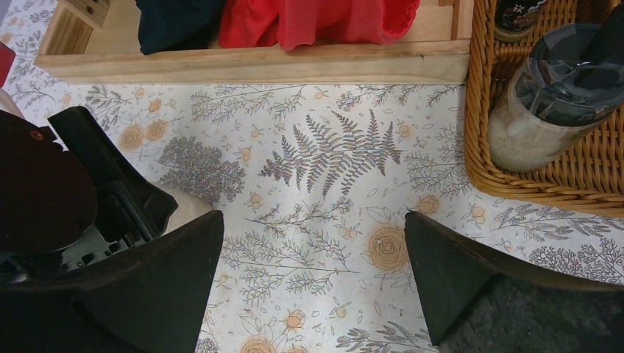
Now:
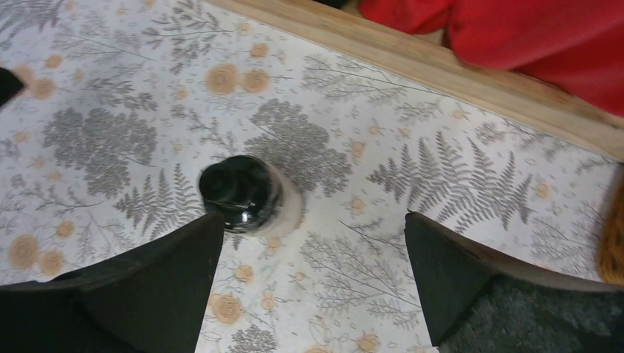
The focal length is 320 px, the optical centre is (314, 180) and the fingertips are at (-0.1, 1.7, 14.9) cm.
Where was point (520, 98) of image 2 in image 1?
[346, 61]
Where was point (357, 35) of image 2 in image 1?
[211, 63]
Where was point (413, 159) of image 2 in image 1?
[292, 144]
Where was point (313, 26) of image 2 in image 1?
[181, 70]
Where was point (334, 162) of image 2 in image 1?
[230, 171]
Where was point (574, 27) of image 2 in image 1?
out of view
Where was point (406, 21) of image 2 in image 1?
[251, 40]
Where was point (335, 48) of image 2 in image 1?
[210, 81]
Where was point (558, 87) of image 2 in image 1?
[366, 42]
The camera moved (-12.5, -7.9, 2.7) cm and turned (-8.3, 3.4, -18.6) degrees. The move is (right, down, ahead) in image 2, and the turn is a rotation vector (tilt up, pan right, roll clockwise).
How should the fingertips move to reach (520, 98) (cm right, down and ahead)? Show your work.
Match in image 1: (346, 61)
Lens distortion: small
Without the rotation = (346, 61) rotated by (8.3, -3.4, 18.6) degrees = (375, 22)
Parallax in x = 375 - 520 = -145 px
Pixels from centre = 375 - 314 = 61 px
Depth = (focal length * move right - pixels from centre * move ahead) / parallax = (320 * (-12.5) - 61 * 2.7) / (-145) = (-4000 - 164.7) / (-145) = -4164.7 / (-145) = 28.7 cm
Right of the camera ~ 18.7 cm
Down from the camera ~ -7.5 cm
Offset = (right, down, depth) - fingertips = (18.7, -7.5, 28.7) - (-0.1, 1.7, 14.9) = (18.8, -9.2, 13.8) cm
Between the fingers? no
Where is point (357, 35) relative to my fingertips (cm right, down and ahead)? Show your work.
Match in image 1: (211, 63)
Lens distortion: small
Without the rotation = (211, 63) rotated by (8.3, -3.4, 18.6) degrees = (236, -28)
Parallax in x = 236 - 357 = -121 px
Pixels from centre = 236 - 314 = -78 px
Depth = (focal length * move right - pixels from centre * move ahead) / parallax = (320 * (-12.5) - (-78) * 2.7) / (-121) = (-4000 - (-210.6)) / (-121) = -3789.4 / (-121) = 31.3 cm
Right of the camera = (x - centre x) * depth / focal length = (357 - 314) * 31.3 / 320 = 4.2 cm
Down from the camera = (y - centre y) * depth / focal length = (35 - 180) * 31.3 / 320 = -14.2 cm
Offset = (right, down, depth) - fingertips = (4.2, -14.2, 31.3) - (-0.1, 1.7, 14.9) = (4.3, -15.9, 16.4) cm
Between the fingers? no
